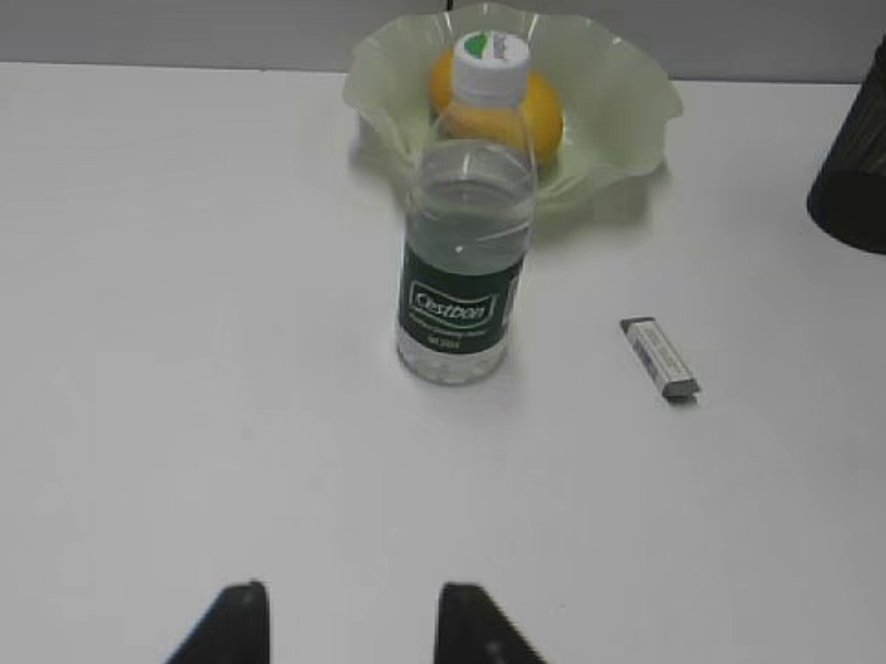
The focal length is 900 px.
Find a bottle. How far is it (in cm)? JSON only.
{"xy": [474, 182], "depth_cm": 39.1}
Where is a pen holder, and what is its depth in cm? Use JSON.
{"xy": [863, 200], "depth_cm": 54.8}
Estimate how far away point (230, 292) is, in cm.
52.0
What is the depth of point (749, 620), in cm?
38.9
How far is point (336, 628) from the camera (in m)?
0.381
